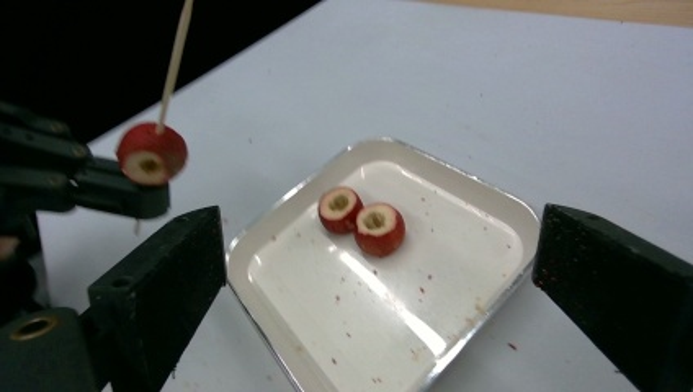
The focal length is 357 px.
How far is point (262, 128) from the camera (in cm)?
36.2
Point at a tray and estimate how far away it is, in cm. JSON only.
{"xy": [327, 327], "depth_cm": 19.5}
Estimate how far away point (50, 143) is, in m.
0.172
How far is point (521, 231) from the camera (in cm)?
19.4
